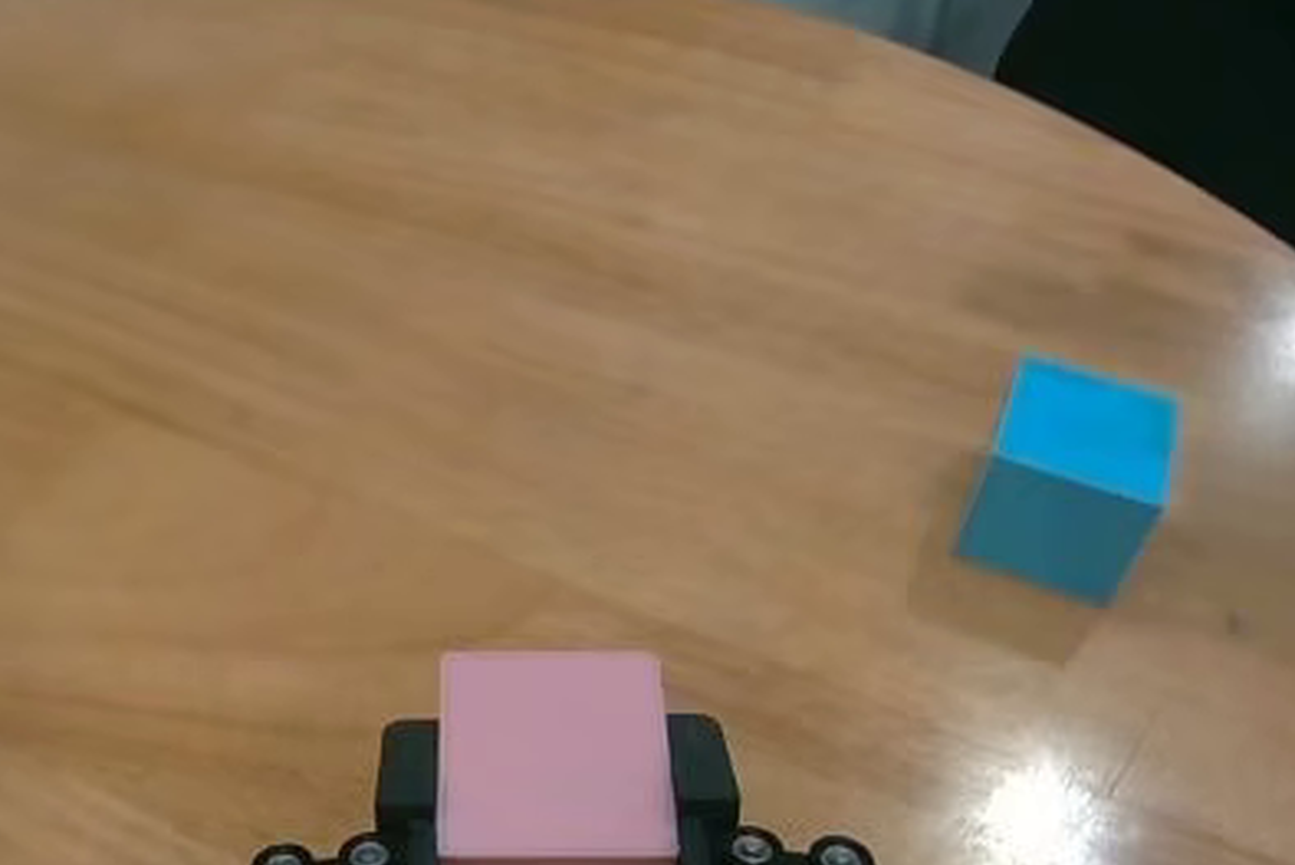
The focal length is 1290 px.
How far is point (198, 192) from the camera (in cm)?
33.9
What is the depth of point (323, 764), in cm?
22.6
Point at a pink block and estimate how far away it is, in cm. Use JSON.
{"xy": [557, 807], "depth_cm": 16.0}
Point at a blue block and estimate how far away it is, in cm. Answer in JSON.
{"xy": [1073, 488], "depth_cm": 23.0}
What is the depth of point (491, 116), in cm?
36.2
